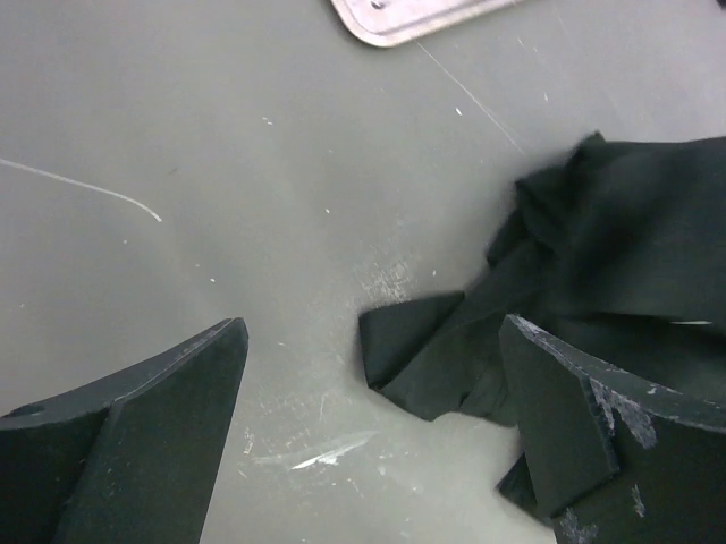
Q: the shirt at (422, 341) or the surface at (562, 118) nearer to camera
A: shirt at (422, 341)
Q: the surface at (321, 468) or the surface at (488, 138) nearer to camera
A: surface at (321, 468)
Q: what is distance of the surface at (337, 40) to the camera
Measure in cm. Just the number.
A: 38.7
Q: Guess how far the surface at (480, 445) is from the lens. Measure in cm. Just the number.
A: 37.8
